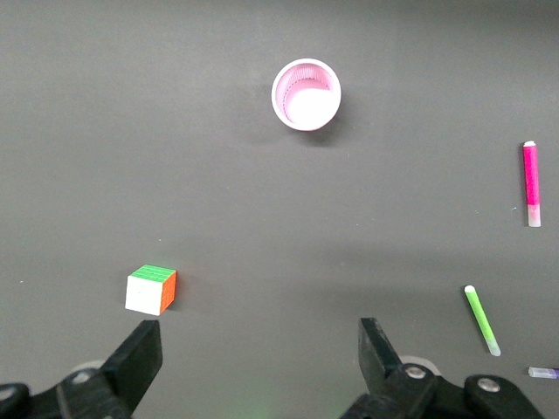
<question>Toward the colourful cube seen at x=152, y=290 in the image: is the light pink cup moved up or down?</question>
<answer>Down.</answer>
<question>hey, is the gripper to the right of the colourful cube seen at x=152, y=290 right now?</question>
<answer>Yes.</answer>
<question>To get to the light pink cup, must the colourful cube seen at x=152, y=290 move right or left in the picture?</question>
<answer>Right.</answer>
